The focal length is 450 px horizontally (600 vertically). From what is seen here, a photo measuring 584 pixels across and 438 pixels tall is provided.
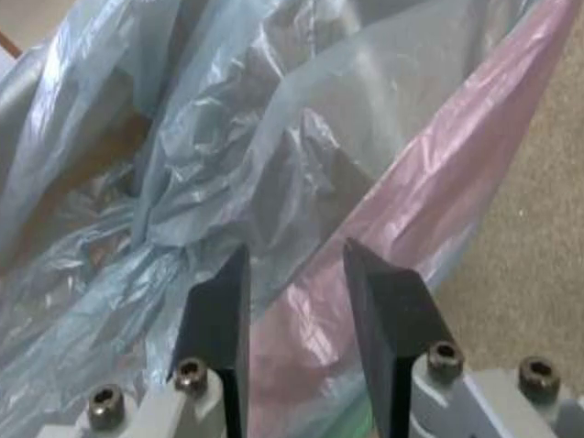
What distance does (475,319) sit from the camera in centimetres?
46.7

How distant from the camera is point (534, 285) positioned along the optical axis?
0.448 metres

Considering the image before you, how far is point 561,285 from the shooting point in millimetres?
435

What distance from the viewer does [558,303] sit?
431mm

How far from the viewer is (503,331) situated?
449 mm

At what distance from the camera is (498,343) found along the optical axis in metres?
0.448

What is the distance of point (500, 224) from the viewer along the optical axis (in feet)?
1.594

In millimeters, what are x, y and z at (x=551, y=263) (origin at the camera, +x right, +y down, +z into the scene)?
(252, 33, 446)

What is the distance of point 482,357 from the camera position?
17.53 inches

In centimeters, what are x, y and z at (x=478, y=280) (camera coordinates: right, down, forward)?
(19.4, 4.9, 47.7)

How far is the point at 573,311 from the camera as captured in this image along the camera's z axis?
0.423 meters
